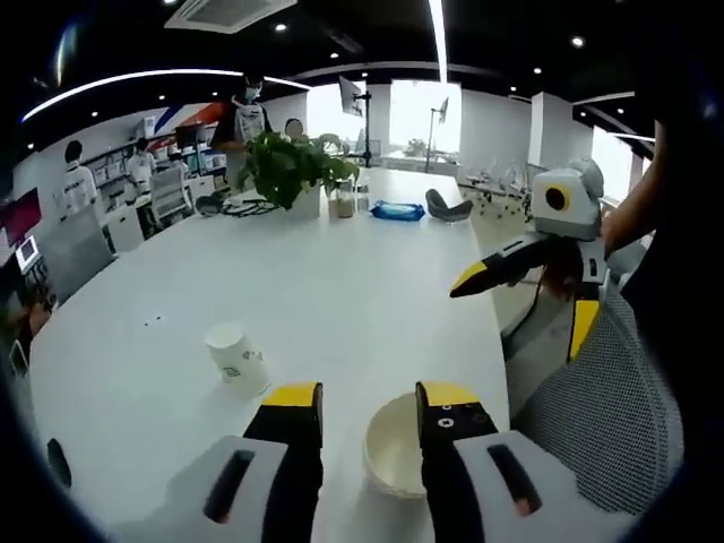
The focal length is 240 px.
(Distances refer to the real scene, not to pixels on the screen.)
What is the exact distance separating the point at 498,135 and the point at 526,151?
0.741 meters

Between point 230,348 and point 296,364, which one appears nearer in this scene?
point 230,348

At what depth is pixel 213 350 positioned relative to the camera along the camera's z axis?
0.208m

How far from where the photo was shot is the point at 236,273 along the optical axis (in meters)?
0.483

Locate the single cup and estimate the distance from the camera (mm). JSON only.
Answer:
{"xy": [236, 358], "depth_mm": 218}

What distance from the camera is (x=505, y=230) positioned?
296.3 cm

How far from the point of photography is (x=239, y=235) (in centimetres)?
66.5

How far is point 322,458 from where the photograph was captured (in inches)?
7.38

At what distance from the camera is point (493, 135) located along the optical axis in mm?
4118

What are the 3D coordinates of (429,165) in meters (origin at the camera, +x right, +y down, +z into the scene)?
(0.834, -1.418, 2.937)

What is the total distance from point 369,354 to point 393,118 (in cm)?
572.3

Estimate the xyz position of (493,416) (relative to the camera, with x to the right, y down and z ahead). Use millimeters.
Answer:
(153, 176, 220)

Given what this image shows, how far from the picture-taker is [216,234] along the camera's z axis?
680mm

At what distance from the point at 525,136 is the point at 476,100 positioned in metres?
1.351

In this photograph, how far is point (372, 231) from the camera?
689 mm

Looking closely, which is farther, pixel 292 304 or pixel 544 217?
pixel 292 304

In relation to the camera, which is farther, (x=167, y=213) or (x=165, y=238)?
(x=167, y=213)

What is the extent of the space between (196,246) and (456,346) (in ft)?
2.476
